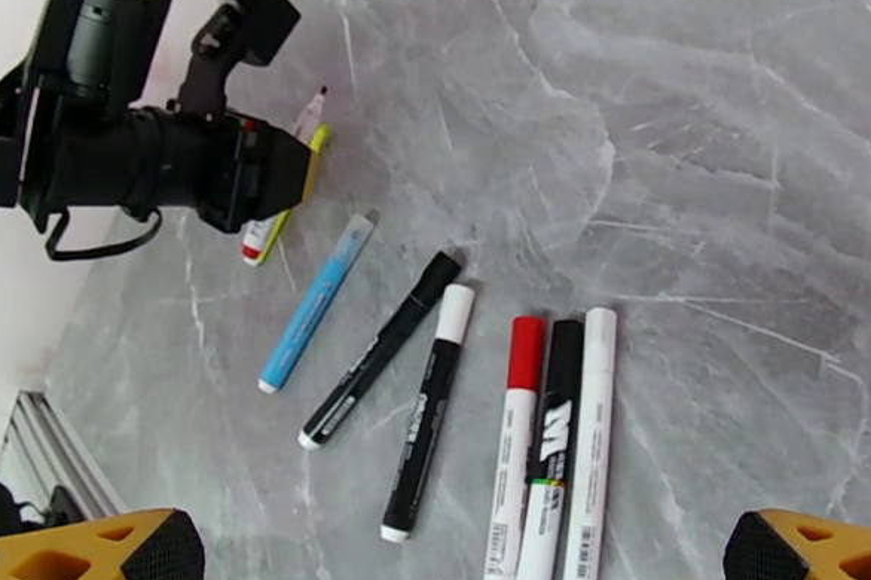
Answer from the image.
**Question:** Panning which way, right or left, would bring the black cap located at [567, 342] through the centre of the view before it exits?
A) right B) left
**Answer:** A) right

**Question:** Setting something down next to the blue pen located at [317, 302] but not between the black cap located at [567, 342] and the blue pen located at [317, 302], which side of the blue pen located at [317, 302] should it go, left or right?
A) right B) left
**Answer:** B) left

